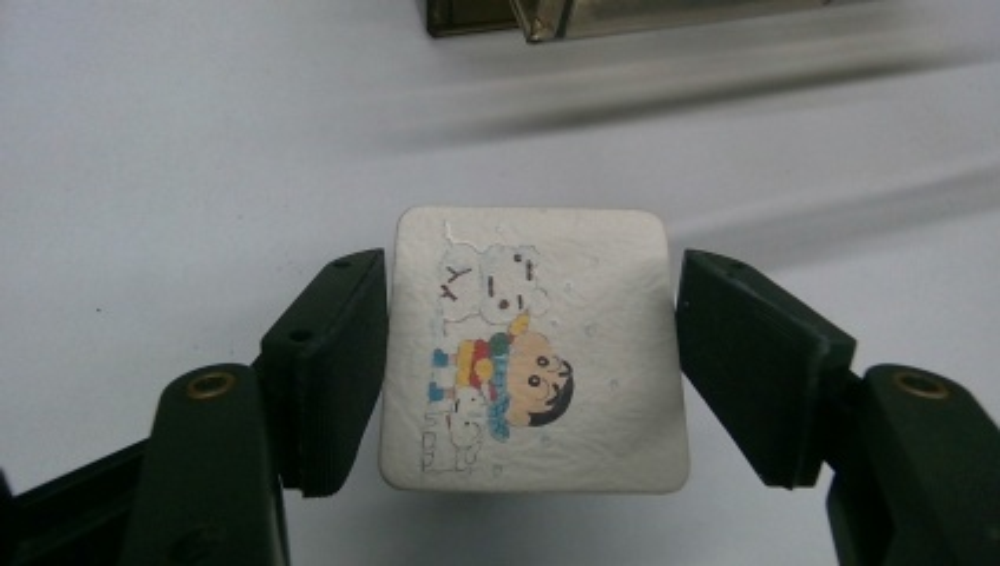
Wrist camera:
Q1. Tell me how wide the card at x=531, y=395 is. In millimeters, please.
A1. 54 mm

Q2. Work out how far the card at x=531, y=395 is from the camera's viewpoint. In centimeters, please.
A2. 9.2 cm

